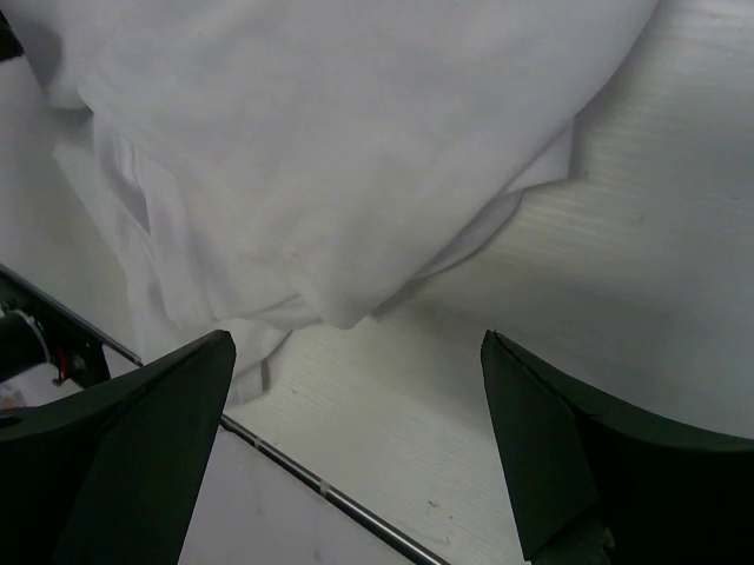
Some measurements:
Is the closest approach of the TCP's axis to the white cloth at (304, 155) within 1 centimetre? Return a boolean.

false

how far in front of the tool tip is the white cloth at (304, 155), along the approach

That'd be 7.3 centimetres.

